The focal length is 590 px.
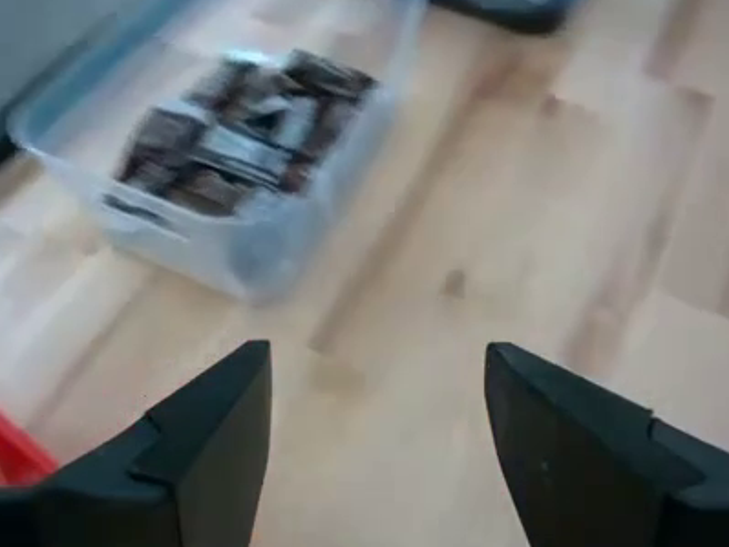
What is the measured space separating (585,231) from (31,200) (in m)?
0.314

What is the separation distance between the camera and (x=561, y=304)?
0.980ft

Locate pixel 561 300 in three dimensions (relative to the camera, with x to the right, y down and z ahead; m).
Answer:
(0.097, 0.013, 0.300)

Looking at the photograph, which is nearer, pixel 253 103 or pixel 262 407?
pixel 262 407

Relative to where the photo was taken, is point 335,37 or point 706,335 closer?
point 706,335

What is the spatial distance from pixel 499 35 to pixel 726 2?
0.531 feet

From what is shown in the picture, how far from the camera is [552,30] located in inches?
16.01

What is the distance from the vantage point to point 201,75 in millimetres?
391

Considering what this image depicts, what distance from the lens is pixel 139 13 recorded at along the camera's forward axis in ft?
1.309

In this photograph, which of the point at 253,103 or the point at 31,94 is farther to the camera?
the point at 31,94

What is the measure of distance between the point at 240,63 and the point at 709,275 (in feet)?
0.976

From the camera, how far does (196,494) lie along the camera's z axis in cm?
6.2

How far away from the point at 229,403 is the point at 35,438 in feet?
0.772

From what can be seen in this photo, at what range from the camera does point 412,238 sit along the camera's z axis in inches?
12.60

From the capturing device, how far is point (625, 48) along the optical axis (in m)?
0.399

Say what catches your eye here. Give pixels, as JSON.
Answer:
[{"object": "clear bin", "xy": [240, 132]}]

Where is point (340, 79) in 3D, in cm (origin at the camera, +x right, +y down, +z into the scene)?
(-1.5, -11.8, 36.0)

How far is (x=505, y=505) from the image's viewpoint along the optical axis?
0.817ft
